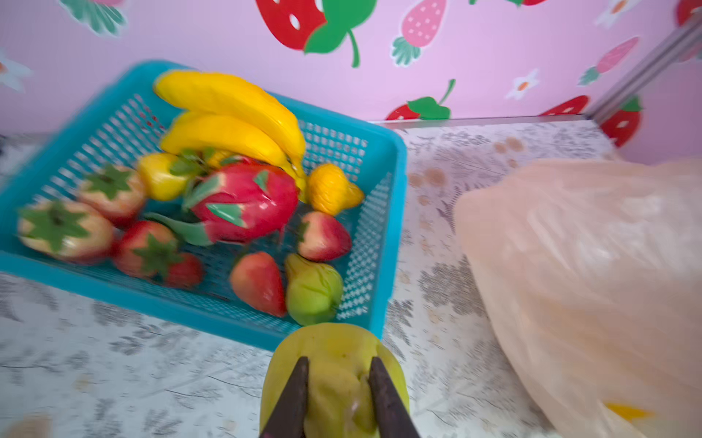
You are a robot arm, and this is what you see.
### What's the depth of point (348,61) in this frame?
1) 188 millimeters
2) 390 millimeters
2)

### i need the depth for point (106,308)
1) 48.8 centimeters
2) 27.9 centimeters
2)

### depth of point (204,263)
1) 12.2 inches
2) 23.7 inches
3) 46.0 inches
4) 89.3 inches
1)

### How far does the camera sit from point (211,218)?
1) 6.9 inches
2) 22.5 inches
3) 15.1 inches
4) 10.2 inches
4)

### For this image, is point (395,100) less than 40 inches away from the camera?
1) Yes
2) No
1)

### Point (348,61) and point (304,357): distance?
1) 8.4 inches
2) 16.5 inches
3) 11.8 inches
2)

